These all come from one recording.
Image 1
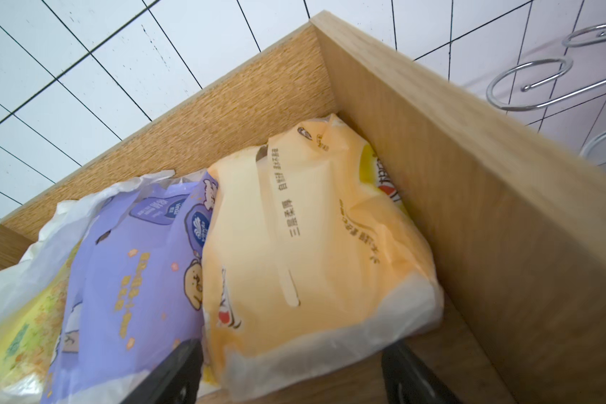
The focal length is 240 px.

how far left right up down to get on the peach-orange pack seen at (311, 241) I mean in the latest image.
7 mm to the right and 32 mm up.
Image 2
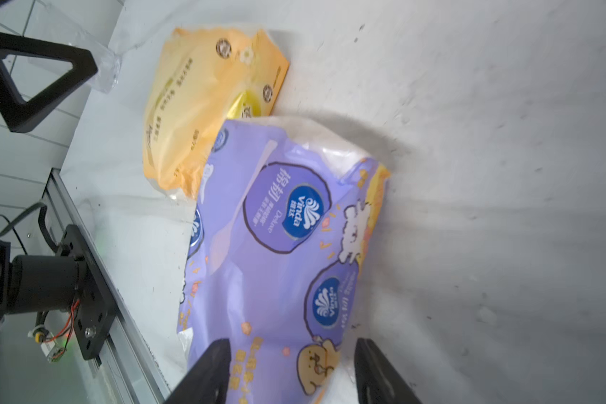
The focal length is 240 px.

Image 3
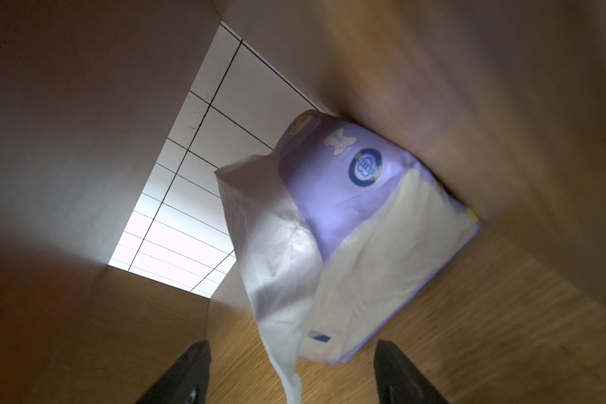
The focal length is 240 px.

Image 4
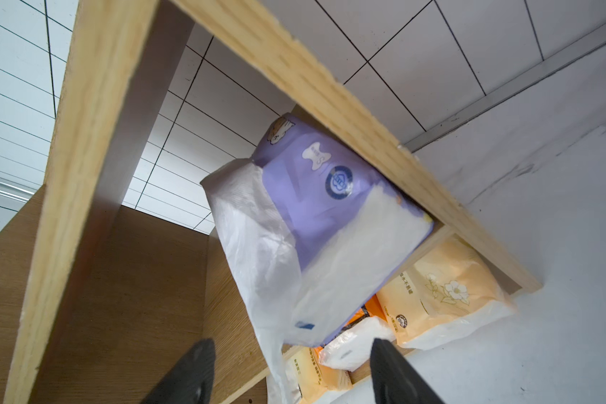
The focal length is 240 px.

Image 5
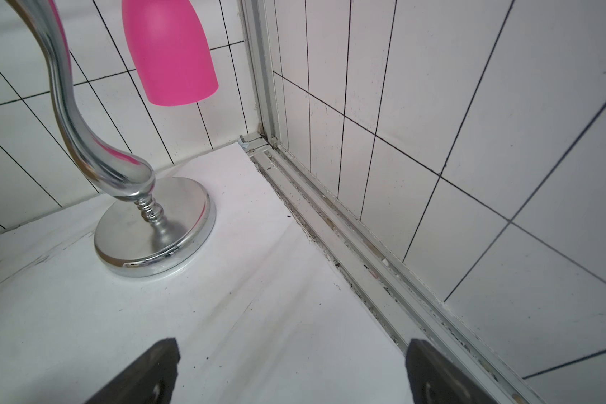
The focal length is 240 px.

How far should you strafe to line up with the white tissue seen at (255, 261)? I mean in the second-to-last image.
20 mm to the left.
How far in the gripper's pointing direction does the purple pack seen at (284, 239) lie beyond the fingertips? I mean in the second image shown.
35 mm.
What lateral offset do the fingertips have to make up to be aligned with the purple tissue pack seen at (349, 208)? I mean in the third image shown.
25 mm to the right.
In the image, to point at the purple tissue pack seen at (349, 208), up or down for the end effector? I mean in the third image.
Up.
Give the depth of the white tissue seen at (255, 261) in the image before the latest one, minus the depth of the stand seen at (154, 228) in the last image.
-180 mm.
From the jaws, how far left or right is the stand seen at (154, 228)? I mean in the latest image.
176 mm to the left.
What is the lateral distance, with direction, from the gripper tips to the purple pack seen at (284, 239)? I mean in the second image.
6 mm to the left.
